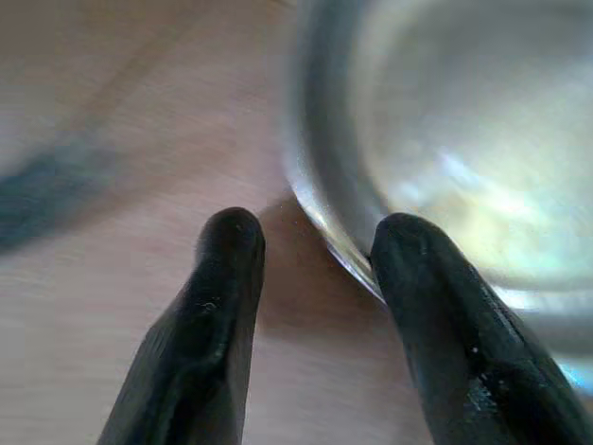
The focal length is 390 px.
Query: Between the spot at pixel column 421, row 206 and the spot at pixel column 388, row 185, how far is it?
A) 27 mm
B) 58 mm
C) 125 mm
D) 13 mm
Result: D)
Query: If I'm looking through this camera, how far away is the spot at pixel column 50, row 282?
A) 98 mm
B) 22 mm
C) 59 mm
D) 36 mm
Result: A)
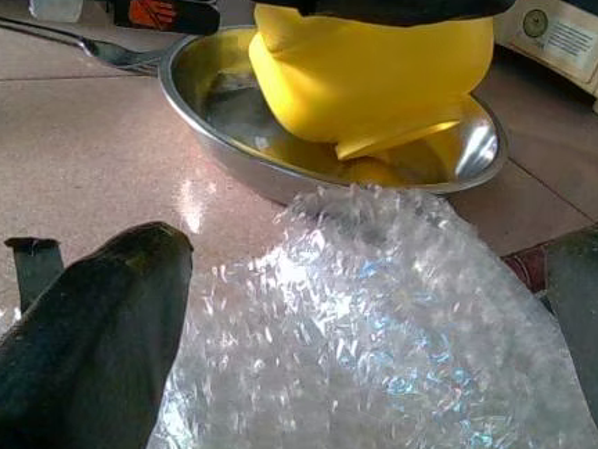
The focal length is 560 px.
Query: Between the spot at pixel column 550, row 380 and the spot at pixel column 366, row 351, how far is it?
A) 96 mm
B) 44 mm
C) 206 mm
Result: B)
Query: If I'm looking through this camera, how far away is the spot at pixel column 143, row 133?
A) 259 mm
B) 372 mm
Result: A)
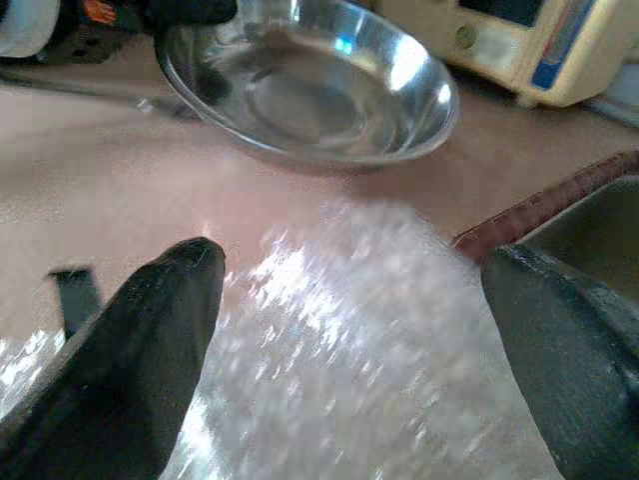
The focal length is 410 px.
Query: Between the spot at pixel column 560, row 153 and the spot at pixel column 625, row 403, how far is it?
A) 1215 mm
B) 471 mm
C) 293 mm
D) 756 mm
Result: C)
Query: If I'm looking through this camera, how far away is the spot at pixel column 580, row 378?
A) 65 mm
B) 29 mm
C) 97 mm
D) 43 mm
Result: A)
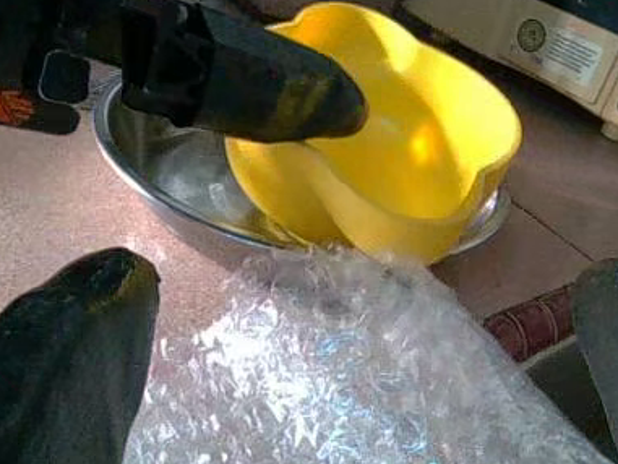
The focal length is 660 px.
Query: Between the spot at pixel column 547, row 289 and the spot at pixel column 248, row 296, how far is it?
A) 147 mm
B) 75 mm
Result: A)
Query: If I'm looking through this camera, how far away is the spot at pixel column 146, row 359?
A) 51 mm
B) 96 mm
Result: B)
